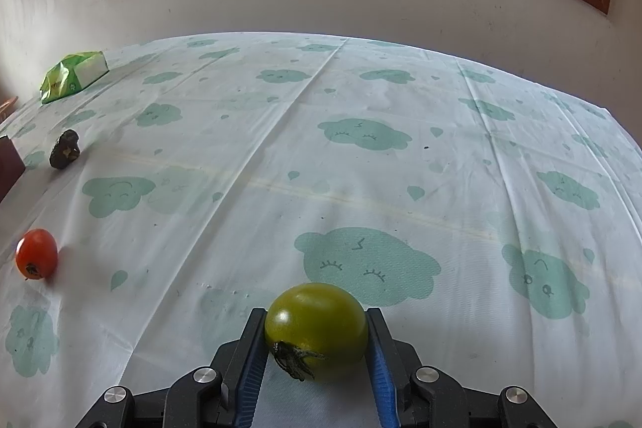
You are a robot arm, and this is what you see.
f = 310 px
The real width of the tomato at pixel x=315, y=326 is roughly 3.6cm.
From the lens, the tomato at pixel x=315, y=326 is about 9.8cm away.
